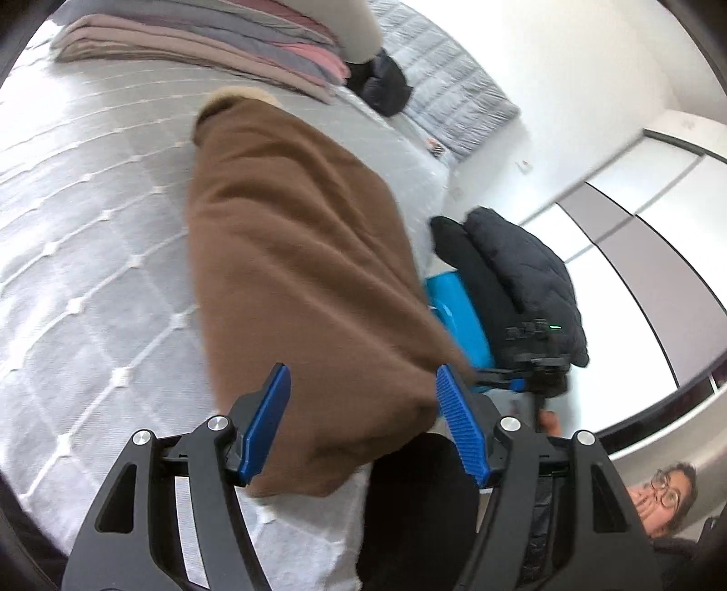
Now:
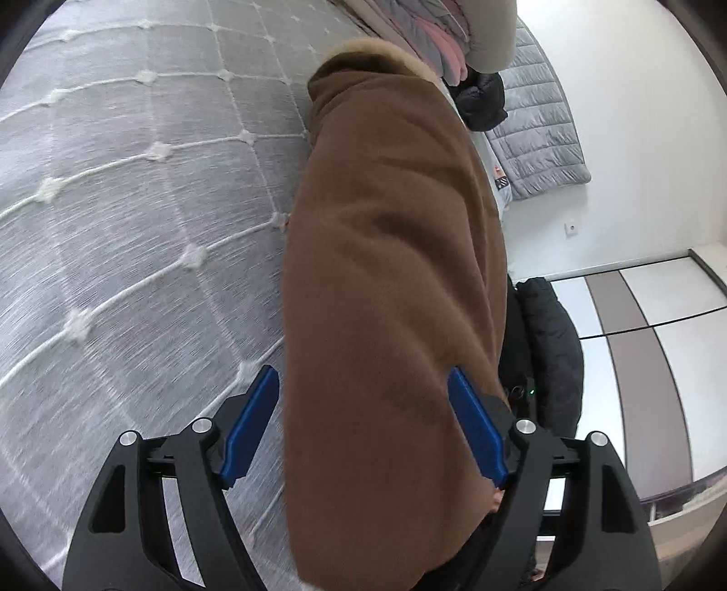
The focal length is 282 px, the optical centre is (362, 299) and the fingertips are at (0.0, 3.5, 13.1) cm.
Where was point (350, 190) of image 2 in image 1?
[204, 184]
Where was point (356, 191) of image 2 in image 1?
[206, 183]
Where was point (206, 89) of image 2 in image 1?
[126, 172]
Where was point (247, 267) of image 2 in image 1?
[172, 260]
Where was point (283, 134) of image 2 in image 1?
[183, 180]
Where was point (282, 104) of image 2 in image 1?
[178, 161]
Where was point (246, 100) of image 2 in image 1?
[152, 168]
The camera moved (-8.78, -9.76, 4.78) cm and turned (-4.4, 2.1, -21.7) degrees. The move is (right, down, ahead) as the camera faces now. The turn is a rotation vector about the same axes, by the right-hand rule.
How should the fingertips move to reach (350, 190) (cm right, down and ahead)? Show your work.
Match in image 1: (204, 184)
Lens distortion: too large to triangulate
Estimated depth ≈ 13.6 cm
Right of the camera ≈ -0.6 cm
Down from the camera ≈ -5.6 cm
Offset = (right, down, depth) − fingertips = (-0.6, -5.6, 13.6) − (0.0, 3.5, 13.1) = (-0.6, -9.1, 0.5) cm
Would the fingertips close on that exact spot? no
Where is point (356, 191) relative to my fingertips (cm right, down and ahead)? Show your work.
Match in image 1: (206, 183)
Lens distortion: too large to triangulate
Estimated depth ≈ 13.5 cm
Right of the camera ≈ -0.3 cm
Down from the camera ≈ -5.5 cm
Offset = (right, down, depth) − fingertips = (-0.3, -5.5, 13.5) − (0.0, 3.5, 13.1) = (-0.3, -9.0, 0.4) cm
Would the fingertips close on that exact spot? no
